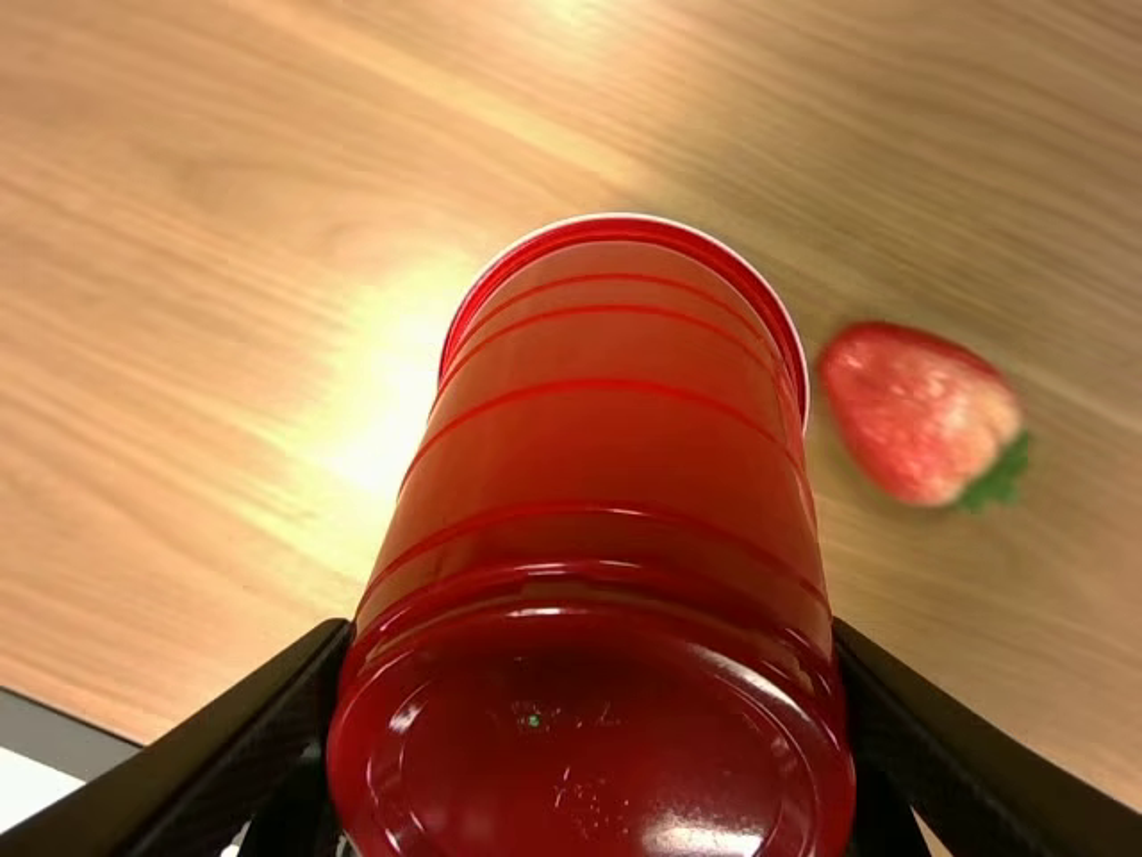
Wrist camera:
In the picture, would the strawberry at x=919, y=413 be moved right or left to get to the red cup?

left

Answer farther or closer: relative to the camera, which way must the red cup move to reach the strawberry at x=919, y=413?

farther

Toward the strawberry at x=919, y=413, does the red cup need to move up or down in the image?

up

With fingers that open to 10cm, is the strawberry at x=919, y=413 narrow enough for the gripper to close around it? Answer yes or no.

yes

